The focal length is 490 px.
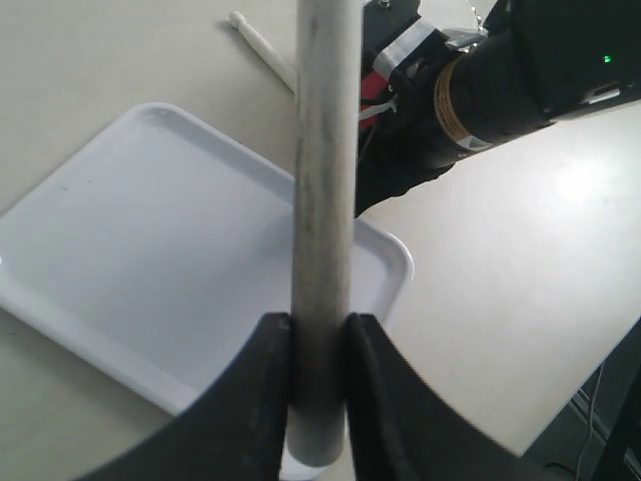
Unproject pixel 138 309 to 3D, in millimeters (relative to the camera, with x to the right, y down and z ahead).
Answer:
(-118, 60, 326)

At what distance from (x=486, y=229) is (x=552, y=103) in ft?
0.704

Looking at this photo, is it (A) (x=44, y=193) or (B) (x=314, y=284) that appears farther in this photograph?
(A) (x=44, y=193)

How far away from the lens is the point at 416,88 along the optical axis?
303 millimetres

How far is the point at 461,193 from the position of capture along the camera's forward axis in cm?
44.9

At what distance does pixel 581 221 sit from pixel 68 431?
0.445 m

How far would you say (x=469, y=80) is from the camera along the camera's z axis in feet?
0.882

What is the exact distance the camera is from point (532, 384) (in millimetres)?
369

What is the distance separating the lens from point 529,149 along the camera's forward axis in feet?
1.645

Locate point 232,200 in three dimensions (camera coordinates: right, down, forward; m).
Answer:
(-0.067, -0.014, 0.386)

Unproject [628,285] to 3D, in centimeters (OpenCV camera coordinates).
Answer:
(27.4, 5.9, 44.1)

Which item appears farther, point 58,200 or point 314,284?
point 58,200

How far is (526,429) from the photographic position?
0.350 m

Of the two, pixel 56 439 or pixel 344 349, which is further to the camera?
pixel 56 439

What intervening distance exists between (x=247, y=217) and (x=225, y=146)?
6.6cm

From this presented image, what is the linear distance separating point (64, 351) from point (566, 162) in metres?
0.474

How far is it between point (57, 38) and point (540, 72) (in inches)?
15.44

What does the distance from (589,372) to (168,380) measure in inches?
12.35

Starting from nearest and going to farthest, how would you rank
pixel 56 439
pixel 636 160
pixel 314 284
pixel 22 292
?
pixel 314 284, pixel 56 439, pixel 22 292, pixel 636 160

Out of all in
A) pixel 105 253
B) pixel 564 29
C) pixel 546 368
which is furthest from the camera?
pixel 546 368

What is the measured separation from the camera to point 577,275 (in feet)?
1.420

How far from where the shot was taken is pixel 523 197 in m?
0.465

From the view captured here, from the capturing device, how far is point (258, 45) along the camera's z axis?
0.475m
